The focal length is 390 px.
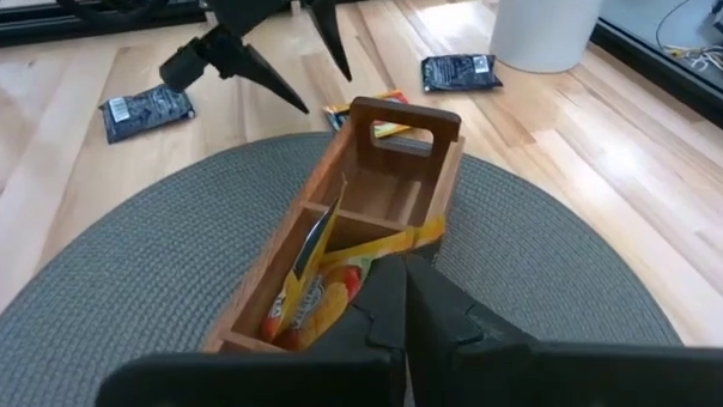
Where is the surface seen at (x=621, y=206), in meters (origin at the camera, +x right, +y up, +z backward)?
(0.181, -0.002, -0.265)

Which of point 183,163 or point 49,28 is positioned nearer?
point 183,163

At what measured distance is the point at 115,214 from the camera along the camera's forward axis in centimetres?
27.3

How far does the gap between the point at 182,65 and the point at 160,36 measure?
24.9cm

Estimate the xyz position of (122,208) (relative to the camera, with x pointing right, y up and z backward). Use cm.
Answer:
(-17.0, -0.4, -27.6)

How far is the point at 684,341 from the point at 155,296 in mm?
293

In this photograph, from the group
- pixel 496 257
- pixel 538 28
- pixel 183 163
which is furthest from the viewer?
pixel 538 28

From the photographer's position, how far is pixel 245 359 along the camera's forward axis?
35 mm

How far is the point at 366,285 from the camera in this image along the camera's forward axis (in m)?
0.083

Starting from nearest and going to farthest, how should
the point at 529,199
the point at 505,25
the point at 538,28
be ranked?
1. the point at 529,199
2. the point at 538,28
3. the point at 505,25

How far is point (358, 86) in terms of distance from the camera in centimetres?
38.1

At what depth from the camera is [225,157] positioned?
0.310m

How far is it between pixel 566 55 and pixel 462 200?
0.692 feet

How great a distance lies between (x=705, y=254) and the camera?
236 millimetres

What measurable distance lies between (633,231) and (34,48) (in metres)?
0.639

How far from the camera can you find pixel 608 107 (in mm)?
345

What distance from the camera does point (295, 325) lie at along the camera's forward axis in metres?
0.183

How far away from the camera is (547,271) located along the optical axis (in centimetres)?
22.9

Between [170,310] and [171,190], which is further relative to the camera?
[171,190]

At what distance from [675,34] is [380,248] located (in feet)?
9.483

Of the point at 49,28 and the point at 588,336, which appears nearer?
the point at 588,336

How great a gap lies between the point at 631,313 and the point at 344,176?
0.183 meters

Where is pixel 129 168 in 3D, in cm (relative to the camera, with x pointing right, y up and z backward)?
(-18.4, 2.8, -30.9)
